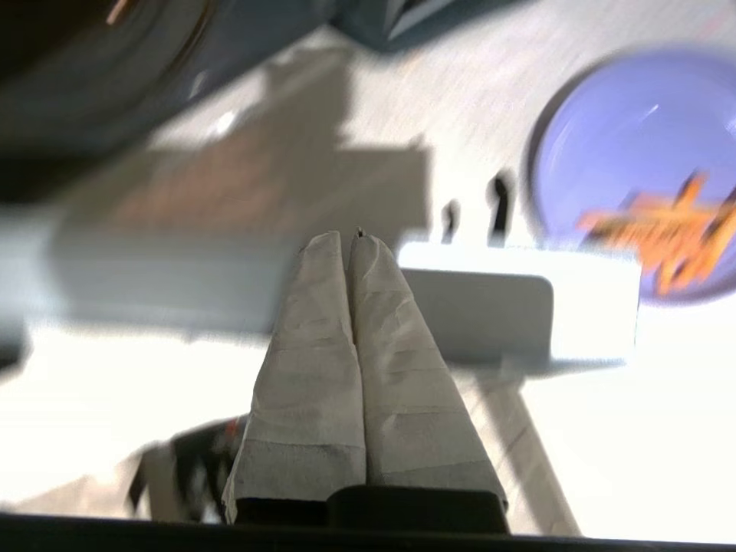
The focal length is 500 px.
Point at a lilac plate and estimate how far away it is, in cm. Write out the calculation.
Pixel: (672, 116)
Edges: (657, 51), (657, 299)
Span in the image = 299 - 51 = 248 px
Physical span ≈ 18.4 cm
Distance from the camera = focal length * physical span / span in the image = 500 * 18.4 / 248 = 37.1 cm
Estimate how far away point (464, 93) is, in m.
0.389
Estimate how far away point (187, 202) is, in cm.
43.0
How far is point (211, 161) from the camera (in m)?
0.425
